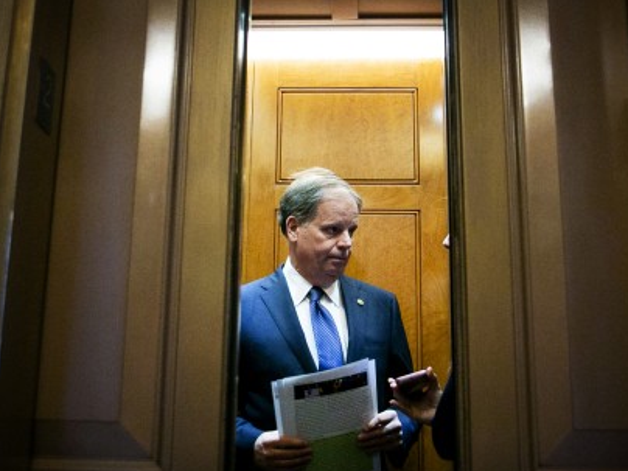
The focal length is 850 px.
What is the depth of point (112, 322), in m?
1.30
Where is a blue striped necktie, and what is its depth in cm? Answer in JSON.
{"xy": [325, 334], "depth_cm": 188.2}
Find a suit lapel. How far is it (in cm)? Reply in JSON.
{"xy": [288, 319], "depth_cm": 181.7}
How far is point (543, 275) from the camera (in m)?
1.30
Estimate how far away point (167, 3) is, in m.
1.41
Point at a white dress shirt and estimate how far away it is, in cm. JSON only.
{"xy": [307, 314], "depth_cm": 189.4}
